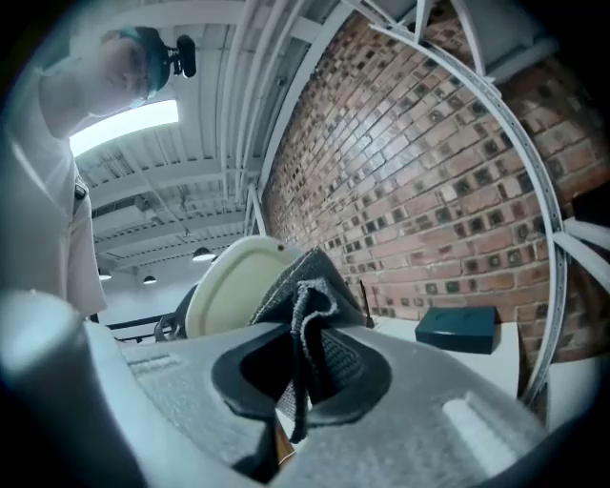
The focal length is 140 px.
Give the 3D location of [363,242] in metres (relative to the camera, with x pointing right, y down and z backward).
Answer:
(0.276, -0.014, -0.677)

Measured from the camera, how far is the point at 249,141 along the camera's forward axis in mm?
1305

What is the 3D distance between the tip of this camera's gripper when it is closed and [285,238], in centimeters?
152.3

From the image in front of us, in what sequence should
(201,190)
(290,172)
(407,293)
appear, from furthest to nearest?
(201,190), (290,172), (407,293)

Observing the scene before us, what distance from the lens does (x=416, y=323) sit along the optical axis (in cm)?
45.9

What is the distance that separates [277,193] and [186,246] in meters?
4.42

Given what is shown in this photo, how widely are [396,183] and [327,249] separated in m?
0.58

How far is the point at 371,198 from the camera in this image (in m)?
0.59

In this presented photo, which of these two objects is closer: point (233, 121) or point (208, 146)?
point (233, 121)

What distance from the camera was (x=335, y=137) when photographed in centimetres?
66.7

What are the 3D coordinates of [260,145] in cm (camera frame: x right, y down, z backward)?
(-69.7, -151.0, -186.7)

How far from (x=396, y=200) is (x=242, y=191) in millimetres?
2337

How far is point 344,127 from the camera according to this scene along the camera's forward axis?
23.41 inches

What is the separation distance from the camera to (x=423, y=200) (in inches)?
15.70

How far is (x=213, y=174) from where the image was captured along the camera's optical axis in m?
1.68

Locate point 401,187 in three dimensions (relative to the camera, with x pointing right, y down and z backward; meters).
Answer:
(0.350, -0.215, -0.457)

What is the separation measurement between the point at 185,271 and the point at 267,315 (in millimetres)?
5743

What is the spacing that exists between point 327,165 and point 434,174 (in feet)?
1.87

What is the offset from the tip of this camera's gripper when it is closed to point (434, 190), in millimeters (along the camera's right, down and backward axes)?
(417, -232, -254)

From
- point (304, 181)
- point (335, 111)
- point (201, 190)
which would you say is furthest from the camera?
point (201, 190)

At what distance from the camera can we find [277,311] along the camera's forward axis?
0.10 metres

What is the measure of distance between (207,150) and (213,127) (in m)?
0.38

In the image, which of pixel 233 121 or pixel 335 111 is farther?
pixel 233 121

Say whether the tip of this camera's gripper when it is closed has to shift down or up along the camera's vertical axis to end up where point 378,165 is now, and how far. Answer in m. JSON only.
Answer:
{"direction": "up", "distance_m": 0.381}

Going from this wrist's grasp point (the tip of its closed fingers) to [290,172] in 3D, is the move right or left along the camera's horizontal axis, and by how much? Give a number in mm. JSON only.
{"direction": "left", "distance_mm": 141}

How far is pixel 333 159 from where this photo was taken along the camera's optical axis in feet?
2.38

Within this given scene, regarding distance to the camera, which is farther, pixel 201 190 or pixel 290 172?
pixel 201 190
